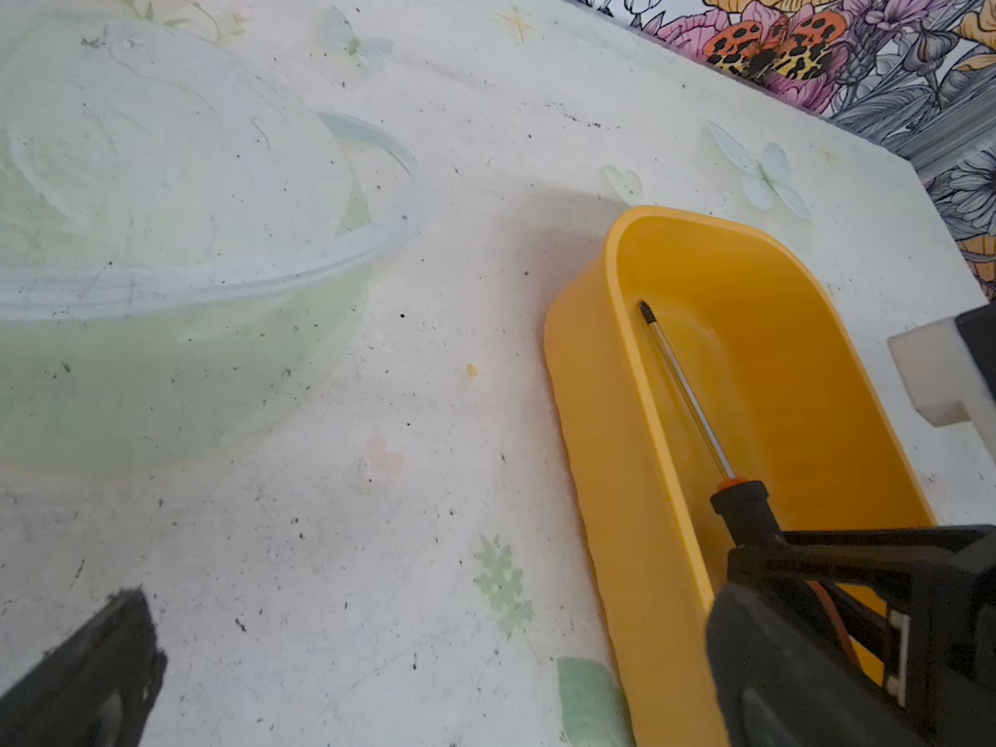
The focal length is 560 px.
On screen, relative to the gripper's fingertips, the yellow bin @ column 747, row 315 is higher.
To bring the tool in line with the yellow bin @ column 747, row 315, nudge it right.
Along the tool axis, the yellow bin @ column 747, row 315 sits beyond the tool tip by 22.3 centimeters.
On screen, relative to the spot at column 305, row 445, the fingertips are lower.
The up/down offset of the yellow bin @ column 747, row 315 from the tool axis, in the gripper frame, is 6.1 centimeters down.
